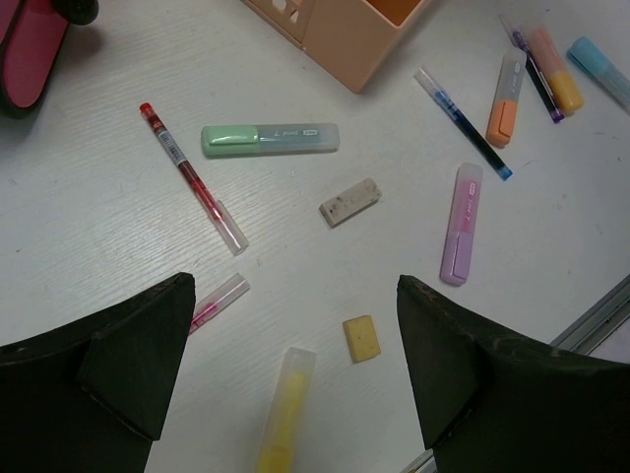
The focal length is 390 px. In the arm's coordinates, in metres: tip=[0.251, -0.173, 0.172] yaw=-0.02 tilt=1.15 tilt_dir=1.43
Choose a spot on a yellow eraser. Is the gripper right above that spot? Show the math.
Yellow eraser: pixel (359, 330)
Where the gripper would land: (246, 311)
Error right in the picture ≈ 0.090 m
Error up in the picture ≈ -0.014 m
Picture right, in the arm's axes = (cos(yaw), sin(yaw)) = (cos(-0.02), sin(-0.02)) = (1.000, -0.020)
Picture up, in the arm's axes = (-sin(yaw), cos(yaw)) = (0.020, 1.000)
Move = error right * picture right + error up * picture up = 0.090 * (1.000, -0.020) + (-0.014) * (0.020, 1.000) = (0.090, -0.016) m
Target = tip + move = (0.251, -0.173) + (0.090, -0.016) = (0.341, -0.189) m
Distance to move = sqrt(0.090^2 + (-0.016)^2) = 0.091 m
Lined up (within 0.02 m)? 0.091 >= 0.02, so no
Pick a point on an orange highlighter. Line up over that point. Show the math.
Orange highlighter: pixel (502, 122)
Where the gripper would land: (246, 311)
Error right in the picture ≈ 0.244 m
Error up in the picture ≈ 0.191 m
Picture right, in the arm's axes = (cos(yaw), sin(yaw)) = (cos(-0.02), sin(-0.02)) = (1.000, -0.020)
Picture up, in the arm's axes = (-sin(yaw), cos(yaw)) = (0.020, 1.000)
Move = error right * picture right + error up * picture up = 0.244 * (1.000, -0.020) + 0.191 * (0.020, 1.000) = (0.248, 0.186) m
Target = tip + move = (0.251, -0.173) + (0.248, 0.186) = (0.499, 0.013) m
Distance to move = sqrt(0.248^2 + 0.186^2) = 0.310 m
Already lined up (within 0.02 m)? 0.310 >= 0.02, so no
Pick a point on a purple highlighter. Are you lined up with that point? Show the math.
Purple highlighter: pixel (458, 250)
Where the gripper would land: (246, 311)
Error right in the picture ≈ 0.184 m
Error up in the picture ≈ 0.057 m
Picture right, in the arm's axes = (cos(yaw), sin(yaw)) = (cos(-0.02), sin(-0.02)) = (1.000, -0.020)
Picture up, in the arm's axes = (-sin(yaw), cos(yaw)) = (0.020, 1.000)
Move = error right * picture right + error up * picture up = 0.184 * (1.000, -0.020) + 0.057 * (0.020, 1.000) = (0.185, 0.053) m
Target = tip + move = (0.251, -0.173) + (0.185, 0.053) = (0.436, -0.120) m
Distance to move = sqrt(0.185^2 + 0.053^2) = 0.192 m
Lined up (within 0.02 m)? 0.192 >= 0.02, so no
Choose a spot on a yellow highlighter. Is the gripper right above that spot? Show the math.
Yellow highlighter: pixel (298, 365)
Where the gripper would land: (246, 311)
Error right in the picture ≈ 0.041 m
Error up in the picture ≈ -0.040 m
Picture right, in the arm's axes = (cos(yaw), sin(yaw)) = (cos(-0.02), sin(-0.02)) = (1.000, -0.020)
Picture up, in the arm's axes = (-sin(yaw), cos(yaw)) = (0.020, 1.000)
Move = error right * picture right + error up * picture up = 0.041 * (1.000, -0.020) + (-0.040) * (0.020, 1.000) = (0.040, -0.041) m
Target = tip + move = (0.251, -0.173) + (0.040, -0.041) = (0.291, -0.214) m
Distance to move = sqrt(0.040^2 + (-0.041)^2) = 0.057 m
Lined up (within 0.02 m)? 0.057 >= 0.02, so no
